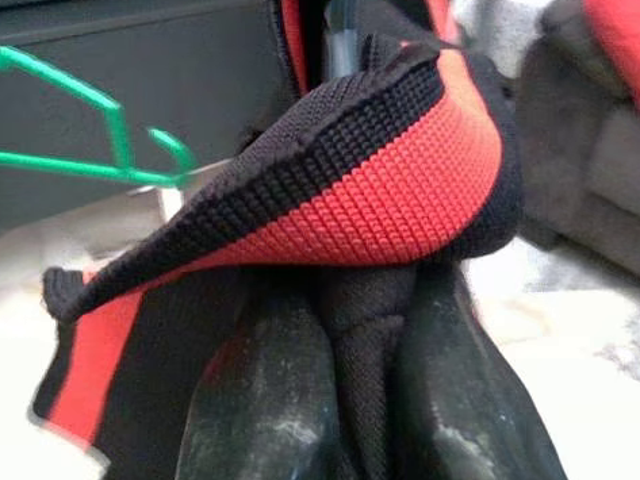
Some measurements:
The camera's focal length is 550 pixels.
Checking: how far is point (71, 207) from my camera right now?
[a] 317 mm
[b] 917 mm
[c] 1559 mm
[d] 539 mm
b
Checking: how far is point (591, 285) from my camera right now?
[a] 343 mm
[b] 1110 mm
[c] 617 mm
b
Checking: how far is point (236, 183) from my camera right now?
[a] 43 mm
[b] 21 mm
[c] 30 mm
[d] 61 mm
d
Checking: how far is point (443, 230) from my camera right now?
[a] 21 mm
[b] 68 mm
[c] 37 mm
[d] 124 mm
b
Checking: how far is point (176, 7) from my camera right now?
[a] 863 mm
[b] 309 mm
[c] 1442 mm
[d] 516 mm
a
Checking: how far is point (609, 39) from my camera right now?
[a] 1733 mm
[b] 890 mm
b
